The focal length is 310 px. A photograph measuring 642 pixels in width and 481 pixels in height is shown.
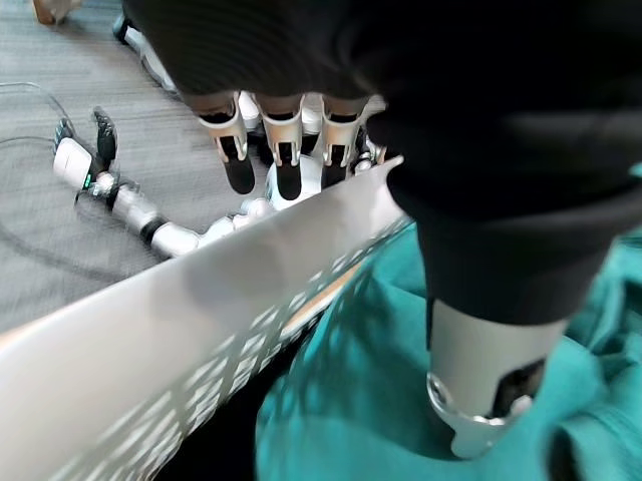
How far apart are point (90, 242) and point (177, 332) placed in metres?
0.67

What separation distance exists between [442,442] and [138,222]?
0.67 meters

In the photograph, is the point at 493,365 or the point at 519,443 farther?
the point at 519,443

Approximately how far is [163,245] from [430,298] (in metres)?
0.63

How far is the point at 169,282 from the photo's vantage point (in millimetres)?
81

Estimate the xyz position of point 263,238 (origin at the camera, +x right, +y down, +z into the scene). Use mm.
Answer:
(-21, -7, 102)

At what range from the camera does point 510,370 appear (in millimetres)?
68

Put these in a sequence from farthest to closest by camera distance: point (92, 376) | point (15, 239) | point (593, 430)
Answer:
point (15, 239), point (593, 430), point (92, 376)

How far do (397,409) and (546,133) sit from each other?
10.0 cm

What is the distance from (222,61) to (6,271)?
68.5 cm

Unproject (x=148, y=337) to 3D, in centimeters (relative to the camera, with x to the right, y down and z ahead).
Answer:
(-4.2, 1.8, 7.4)

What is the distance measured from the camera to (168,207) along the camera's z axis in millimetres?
710

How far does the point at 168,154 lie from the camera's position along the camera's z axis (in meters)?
0.80

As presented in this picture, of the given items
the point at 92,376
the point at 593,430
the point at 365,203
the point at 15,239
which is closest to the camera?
the point at 92,376

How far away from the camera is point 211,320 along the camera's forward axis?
0.270 ft

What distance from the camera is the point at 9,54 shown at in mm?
782

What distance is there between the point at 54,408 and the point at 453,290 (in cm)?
8.5

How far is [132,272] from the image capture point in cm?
59.9

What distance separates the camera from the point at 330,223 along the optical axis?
0.12 m

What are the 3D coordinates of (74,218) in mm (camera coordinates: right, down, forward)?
(-492, -81, 612)

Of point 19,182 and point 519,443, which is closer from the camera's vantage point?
point 519,443

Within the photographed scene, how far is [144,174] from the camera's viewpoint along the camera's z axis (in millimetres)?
735
